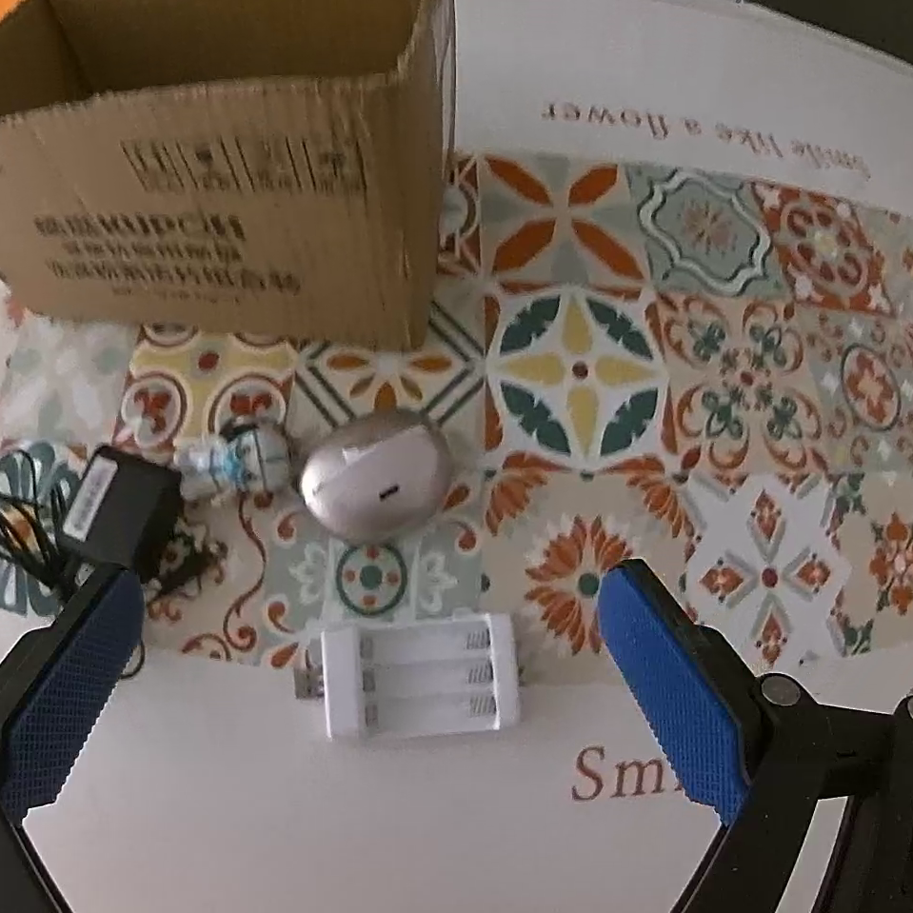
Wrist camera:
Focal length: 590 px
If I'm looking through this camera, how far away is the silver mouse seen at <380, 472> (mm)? Close to 226 mm.
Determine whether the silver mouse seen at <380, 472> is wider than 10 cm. no
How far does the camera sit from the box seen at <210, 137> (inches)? It's 6.4 in away.
